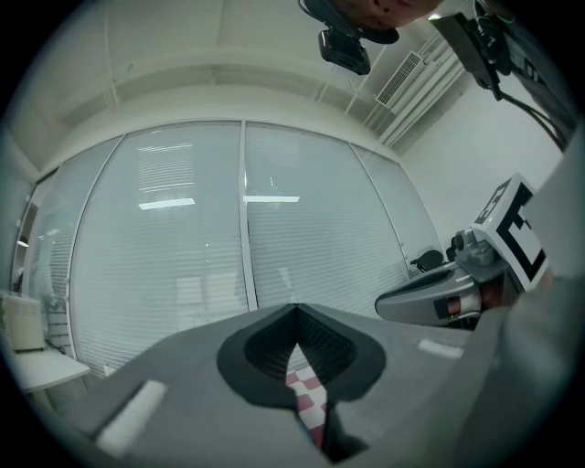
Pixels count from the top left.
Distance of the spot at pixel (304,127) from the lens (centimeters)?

I'd estimate 107.0 centimeters.

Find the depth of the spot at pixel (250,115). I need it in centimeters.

It's about 94.8 centimeters away.

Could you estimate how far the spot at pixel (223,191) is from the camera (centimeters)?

Maybe 61.8 centimeters.

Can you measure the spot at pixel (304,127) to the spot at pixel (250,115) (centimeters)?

It's about 49.2 centimeters.

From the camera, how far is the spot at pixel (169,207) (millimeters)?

That's 500 millimeters.

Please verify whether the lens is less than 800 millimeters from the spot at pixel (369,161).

No

